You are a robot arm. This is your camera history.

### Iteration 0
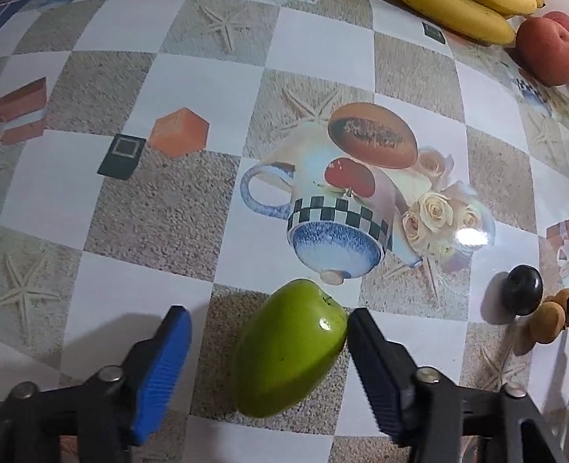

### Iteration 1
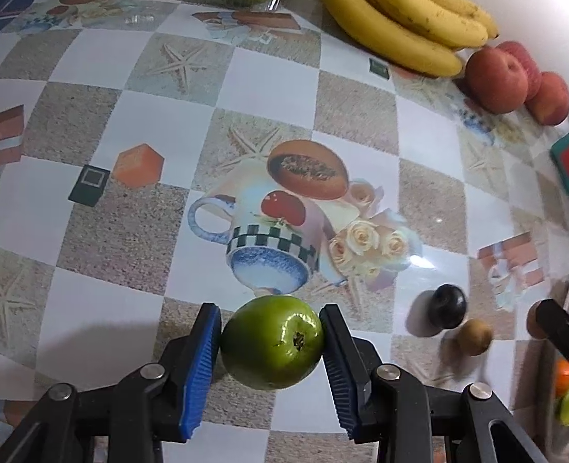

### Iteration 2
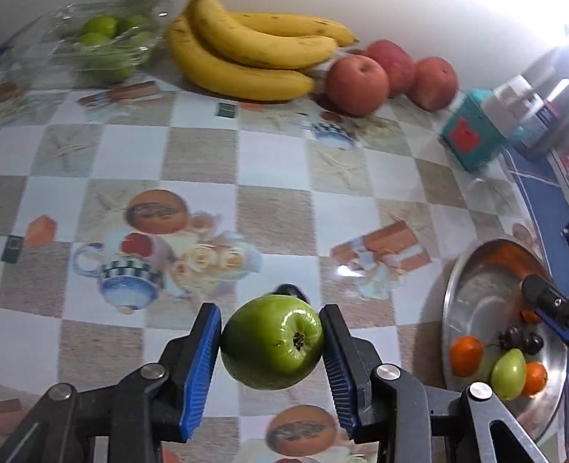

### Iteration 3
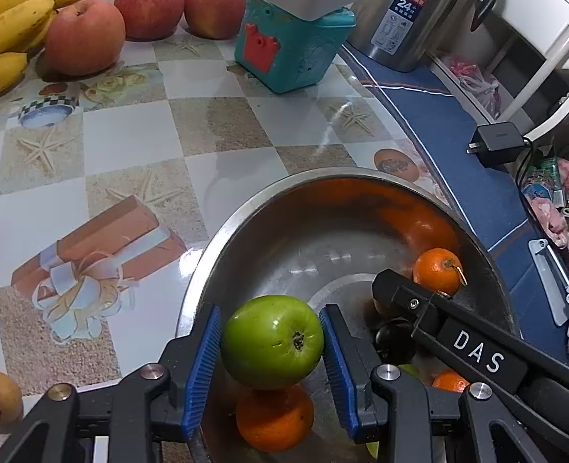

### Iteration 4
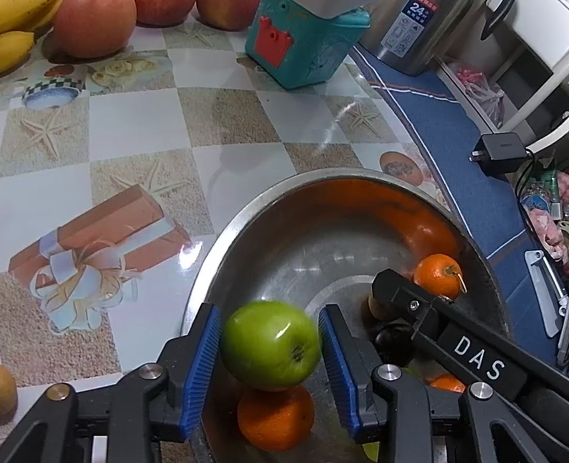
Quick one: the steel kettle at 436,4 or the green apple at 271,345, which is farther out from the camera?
The steel kettle
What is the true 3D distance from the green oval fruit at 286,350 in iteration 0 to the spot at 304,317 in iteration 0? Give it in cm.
About 1.2 centimeters
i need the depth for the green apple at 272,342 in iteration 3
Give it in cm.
About 9.5 centimeters
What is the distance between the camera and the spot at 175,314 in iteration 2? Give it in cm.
About 21.2 centimeters
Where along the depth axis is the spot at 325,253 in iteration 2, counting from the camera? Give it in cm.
About 26.2 centimeters
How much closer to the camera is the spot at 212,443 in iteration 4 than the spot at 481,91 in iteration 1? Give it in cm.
15.6 centimeters
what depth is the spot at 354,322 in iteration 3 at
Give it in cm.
About 18.5 centimeters
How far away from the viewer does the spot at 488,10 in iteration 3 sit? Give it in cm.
About 28.8 centimeters
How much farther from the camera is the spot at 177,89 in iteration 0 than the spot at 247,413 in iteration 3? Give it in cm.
3.7 centimeters
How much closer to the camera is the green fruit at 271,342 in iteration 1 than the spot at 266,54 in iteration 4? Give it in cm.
15.6 centimeters
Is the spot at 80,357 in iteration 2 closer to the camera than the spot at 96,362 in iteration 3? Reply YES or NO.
NO
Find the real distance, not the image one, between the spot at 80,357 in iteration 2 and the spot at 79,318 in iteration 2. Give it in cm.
About 2.9 centimeters
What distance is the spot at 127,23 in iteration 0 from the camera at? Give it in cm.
About 16.3 centimeters
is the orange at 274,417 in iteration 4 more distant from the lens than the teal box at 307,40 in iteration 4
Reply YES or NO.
NO
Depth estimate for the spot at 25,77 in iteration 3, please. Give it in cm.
About 18.8 centimeters
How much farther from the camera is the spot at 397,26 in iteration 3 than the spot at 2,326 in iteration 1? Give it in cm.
21.2 centimeters
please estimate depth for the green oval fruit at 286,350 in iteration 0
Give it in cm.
About 10.0 centimeters
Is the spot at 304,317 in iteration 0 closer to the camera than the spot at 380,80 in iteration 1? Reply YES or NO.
YES
